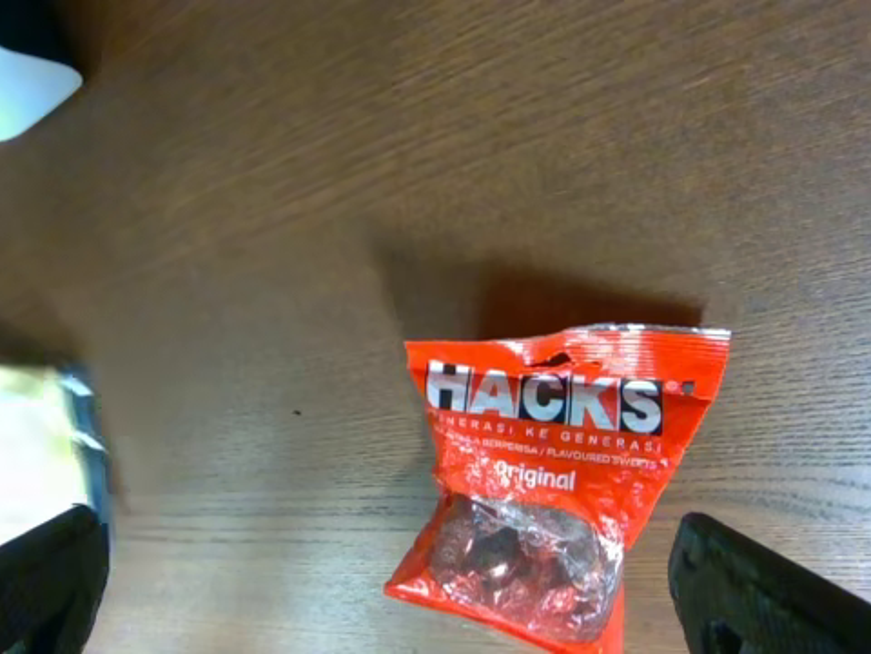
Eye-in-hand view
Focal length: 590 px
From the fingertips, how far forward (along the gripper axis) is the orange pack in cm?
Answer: Around 10.5cm.
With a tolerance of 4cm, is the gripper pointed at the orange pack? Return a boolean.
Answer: False
